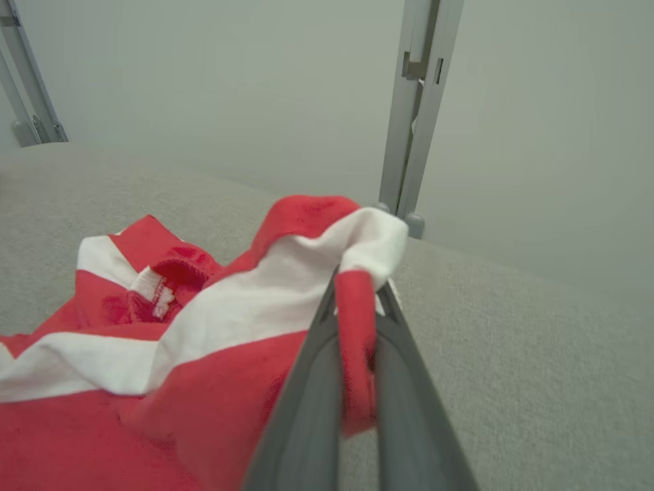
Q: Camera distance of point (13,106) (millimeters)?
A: 923 mm.
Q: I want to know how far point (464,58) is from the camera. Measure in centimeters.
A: 46 cm.
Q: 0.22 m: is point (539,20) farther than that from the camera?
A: Yes.
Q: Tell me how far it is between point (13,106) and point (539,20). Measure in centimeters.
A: 124 cm.
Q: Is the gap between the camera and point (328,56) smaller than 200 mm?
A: No.
